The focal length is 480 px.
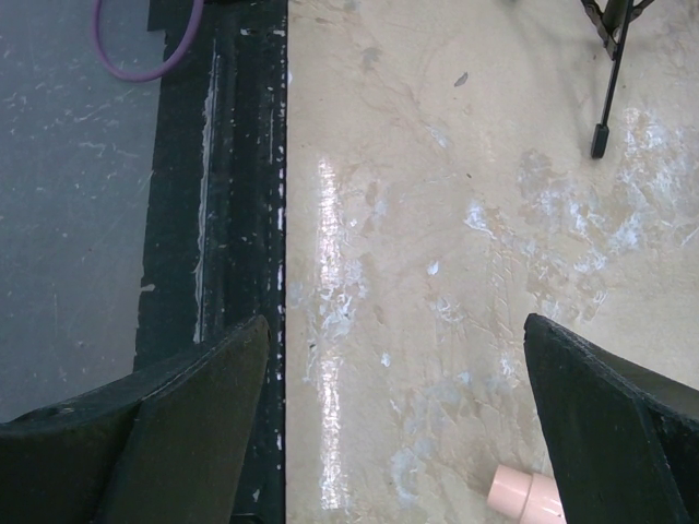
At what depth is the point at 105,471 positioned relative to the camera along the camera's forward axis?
65 millimetres

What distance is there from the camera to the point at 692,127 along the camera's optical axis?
30.5 cm

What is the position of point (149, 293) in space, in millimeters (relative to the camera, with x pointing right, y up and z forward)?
(-149, -24, 372)

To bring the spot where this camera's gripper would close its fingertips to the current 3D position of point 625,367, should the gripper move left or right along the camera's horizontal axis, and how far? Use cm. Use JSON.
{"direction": "right", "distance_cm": 4.6}

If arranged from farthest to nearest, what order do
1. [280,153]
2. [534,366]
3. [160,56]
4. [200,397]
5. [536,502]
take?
[160,56], [280,153], [536,502], [534,366], [200,397]

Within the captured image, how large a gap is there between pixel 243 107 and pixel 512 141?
21.8 cm

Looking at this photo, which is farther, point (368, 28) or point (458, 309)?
point (368, 28)

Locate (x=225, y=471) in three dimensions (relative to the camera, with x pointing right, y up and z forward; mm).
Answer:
(-29, -49, 114)

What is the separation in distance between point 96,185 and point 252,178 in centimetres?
13.6

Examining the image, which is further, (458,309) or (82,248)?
(82,248)

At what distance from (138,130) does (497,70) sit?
0.297 metres

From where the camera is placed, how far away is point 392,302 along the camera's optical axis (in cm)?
32.9

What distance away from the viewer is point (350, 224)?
352 mm

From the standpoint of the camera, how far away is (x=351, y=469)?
308 millimetres

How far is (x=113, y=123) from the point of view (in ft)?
1.389

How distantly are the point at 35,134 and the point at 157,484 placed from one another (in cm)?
46.0

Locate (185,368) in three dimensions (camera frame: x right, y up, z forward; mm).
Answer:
(-33, -22, 99)

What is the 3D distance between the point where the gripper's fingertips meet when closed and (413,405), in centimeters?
17.6

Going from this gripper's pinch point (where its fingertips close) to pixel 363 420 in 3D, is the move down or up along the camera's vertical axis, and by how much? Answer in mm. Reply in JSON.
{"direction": "down", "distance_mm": 77}

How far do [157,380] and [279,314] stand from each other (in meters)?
0.255

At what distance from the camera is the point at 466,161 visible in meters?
0.342

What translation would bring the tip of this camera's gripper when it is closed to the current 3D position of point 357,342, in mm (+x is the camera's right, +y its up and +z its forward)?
(-7, -27, 181)

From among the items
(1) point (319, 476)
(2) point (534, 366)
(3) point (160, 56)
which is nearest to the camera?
(2) point (534, 366)

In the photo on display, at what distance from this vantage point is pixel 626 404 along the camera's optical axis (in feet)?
0.273

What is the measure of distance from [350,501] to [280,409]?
7.6cm

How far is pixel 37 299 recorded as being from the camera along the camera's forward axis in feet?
1.298

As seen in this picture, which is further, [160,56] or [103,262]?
[160,56]
